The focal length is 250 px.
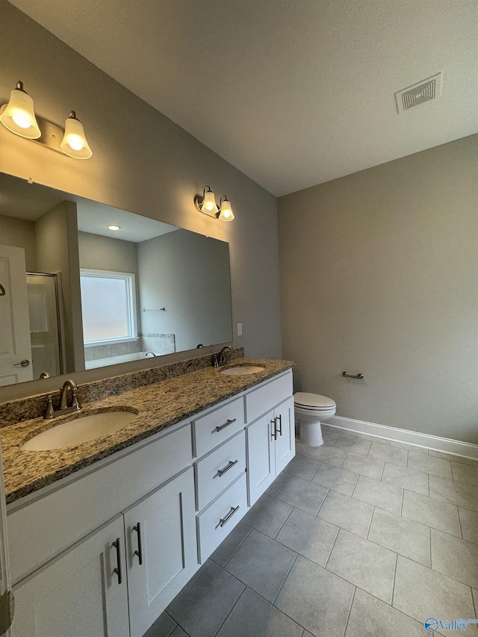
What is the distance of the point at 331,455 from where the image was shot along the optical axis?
2.17 m

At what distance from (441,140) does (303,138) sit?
1.11 metres

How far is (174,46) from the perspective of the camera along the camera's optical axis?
3.97 ft

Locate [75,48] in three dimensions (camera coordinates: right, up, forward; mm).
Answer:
(-779, 1291, 1193)

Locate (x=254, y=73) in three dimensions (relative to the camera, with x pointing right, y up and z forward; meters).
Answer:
(0.08, 1.33, 1.36)

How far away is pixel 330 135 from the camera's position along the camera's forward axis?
1867mm

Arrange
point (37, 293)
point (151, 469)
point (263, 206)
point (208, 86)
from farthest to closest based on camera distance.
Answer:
point (263, 206)
point (208, 86)
point (37, 293)
point (151, 469)

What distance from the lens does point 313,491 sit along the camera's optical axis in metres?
1.74

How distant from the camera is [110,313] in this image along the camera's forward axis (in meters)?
1.36

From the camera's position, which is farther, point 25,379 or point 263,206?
point 263,206

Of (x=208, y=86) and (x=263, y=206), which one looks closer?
(x=208, y=86)

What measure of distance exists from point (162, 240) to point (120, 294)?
0.45 m

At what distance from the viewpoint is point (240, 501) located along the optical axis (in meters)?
1.39

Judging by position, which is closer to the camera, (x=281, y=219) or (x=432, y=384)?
(x=432, y=384)

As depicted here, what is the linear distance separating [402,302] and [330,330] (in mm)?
691

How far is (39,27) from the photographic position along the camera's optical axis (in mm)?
1089

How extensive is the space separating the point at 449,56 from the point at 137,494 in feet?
8.19

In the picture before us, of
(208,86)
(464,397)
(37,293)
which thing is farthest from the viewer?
(464,397)

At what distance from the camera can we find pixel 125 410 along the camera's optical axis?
1131 millimetres

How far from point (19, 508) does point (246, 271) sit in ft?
6.73

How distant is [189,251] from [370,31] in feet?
4.75

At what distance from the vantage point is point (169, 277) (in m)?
1.69

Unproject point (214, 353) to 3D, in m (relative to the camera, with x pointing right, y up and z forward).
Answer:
(-0.19, -0.28, 2.00)
